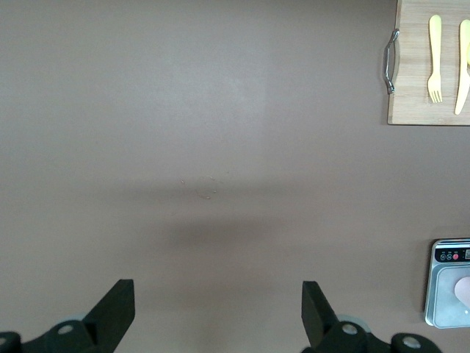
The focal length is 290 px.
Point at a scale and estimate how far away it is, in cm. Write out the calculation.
Location: (449, 284)
Endpoints: (447, 239), (447, 328)
Size in pixels = 328 - 239 = 89 px
Real size ≈ 20.1 cm
Distance from the camera = focal length · real size / size in pixels = 290 · 20.1 / 89 = 65.5 cm
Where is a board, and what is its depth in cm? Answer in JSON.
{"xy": [411, 88], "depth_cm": 55.7}
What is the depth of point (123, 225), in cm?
56.3
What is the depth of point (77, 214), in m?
0.552
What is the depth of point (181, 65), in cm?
52.2
